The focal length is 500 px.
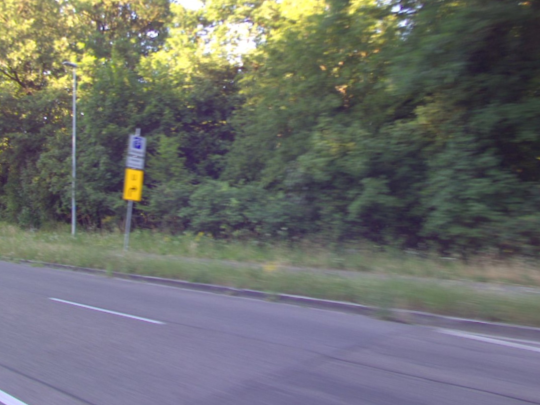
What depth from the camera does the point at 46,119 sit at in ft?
103

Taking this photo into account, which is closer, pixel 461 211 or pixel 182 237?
pixel 461 211

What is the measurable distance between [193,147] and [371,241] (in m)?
13.1

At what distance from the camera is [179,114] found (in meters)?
25.2

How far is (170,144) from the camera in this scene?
19.6 metres

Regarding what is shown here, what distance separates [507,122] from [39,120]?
2299 cm

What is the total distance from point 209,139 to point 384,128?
35.1ft

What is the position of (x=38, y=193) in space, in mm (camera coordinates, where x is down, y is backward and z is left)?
(-540, -28151, 13866)

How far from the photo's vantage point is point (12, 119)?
27.8 meters

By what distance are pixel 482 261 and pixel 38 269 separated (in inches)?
473

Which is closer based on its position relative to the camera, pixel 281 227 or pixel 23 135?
pixel 281 227

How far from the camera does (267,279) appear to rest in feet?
36.2

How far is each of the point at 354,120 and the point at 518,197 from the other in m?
6.15

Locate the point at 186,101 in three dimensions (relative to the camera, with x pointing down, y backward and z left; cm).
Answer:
(-523, -2613, 448)

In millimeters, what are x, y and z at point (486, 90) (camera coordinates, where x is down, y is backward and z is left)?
(-3103, -15258, -6084)

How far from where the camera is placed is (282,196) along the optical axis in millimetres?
17647

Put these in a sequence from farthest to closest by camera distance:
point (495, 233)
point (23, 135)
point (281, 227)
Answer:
point (23, 135), point (281, 227), point (495, 233)

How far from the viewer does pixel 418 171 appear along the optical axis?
16.1 m

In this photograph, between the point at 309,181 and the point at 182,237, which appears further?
the point at 182,237

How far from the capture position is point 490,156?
14247 mm

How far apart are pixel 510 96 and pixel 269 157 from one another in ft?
27.9

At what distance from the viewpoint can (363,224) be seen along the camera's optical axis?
16.1m

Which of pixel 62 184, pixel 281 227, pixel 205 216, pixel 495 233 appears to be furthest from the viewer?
pixel 62 184
